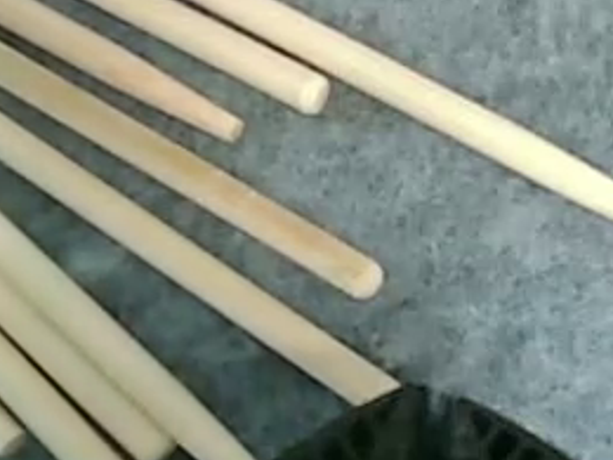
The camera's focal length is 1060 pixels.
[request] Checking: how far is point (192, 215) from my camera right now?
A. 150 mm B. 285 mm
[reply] A.
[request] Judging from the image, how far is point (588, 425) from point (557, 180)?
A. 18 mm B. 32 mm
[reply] B.
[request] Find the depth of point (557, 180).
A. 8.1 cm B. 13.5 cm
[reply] B.
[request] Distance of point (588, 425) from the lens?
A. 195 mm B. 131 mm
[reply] B.
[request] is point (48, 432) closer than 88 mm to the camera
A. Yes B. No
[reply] B.
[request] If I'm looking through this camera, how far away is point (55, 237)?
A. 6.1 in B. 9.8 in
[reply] A.
